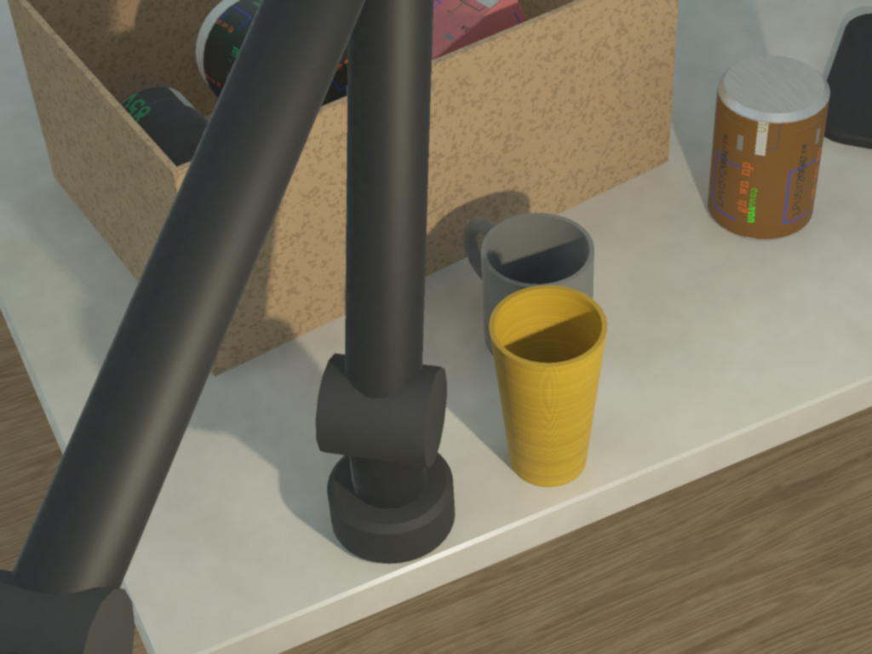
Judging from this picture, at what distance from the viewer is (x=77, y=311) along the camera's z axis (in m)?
1.135

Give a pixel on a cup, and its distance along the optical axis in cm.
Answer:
[547,390], 93.0 cm

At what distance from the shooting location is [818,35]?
1330 mm

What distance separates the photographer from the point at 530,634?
5.640 feet

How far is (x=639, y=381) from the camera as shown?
1.061m

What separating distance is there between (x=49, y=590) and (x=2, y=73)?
30.51 inches

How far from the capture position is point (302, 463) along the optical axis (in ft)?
3.359

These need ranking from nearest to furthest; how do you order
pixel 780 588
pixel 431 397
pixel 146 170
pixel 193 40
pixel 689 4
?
pixel 431 397
pixel 146 170
pixel 193 40
pixel 689 4
pixel 780 588

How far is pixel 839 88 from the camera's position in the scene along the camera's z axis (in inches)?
49.61

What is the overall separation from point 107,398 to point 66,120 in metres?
0.491

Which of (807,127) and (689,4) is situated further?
(689,4)

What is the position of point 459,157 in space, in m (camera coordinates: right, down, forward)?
(0.016, -0.112, 1.093)

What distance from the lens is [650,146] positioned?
1.200 meters

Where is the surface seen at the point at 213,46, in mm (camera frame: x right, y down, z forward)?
(-148, -186, 1097)

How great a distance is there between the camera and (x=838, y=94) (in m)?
1.256

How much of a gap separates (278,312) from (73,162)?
0.207 metres

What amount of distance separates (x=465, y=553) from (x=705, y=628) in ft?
2.636

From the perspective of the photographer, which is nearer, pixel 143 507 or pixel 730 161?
pixel 143 507
